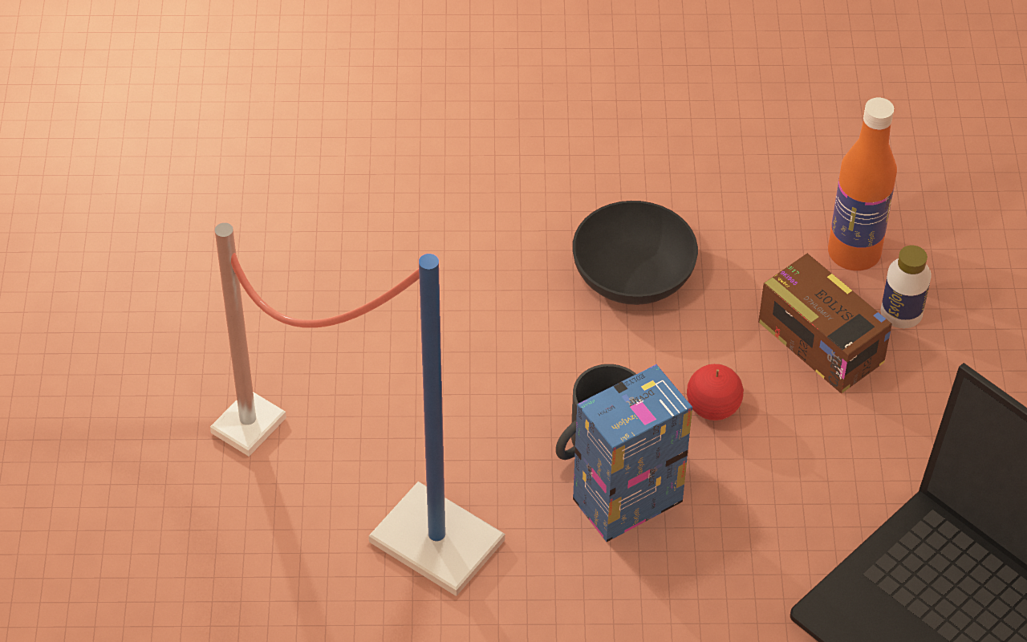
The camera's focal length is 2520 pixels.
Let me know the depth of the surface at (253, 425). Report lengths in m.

approximately 2.64 meters

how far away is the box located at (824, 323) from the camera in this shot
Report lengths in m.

approximately 2.66 meters

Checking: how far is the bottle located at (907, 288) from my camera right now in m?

approximately 2.69 meters

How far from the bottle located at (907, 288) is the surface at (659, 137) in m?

approximately 0.38 meters

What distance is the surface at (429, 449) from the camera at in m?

approximately 2.43 meters

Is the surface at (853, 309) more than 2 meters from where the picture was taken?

yes

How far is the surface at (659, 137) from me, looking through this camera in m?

approximately 2.92 meters

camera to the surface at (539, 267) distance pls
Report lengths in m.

approximately 2.80 meters

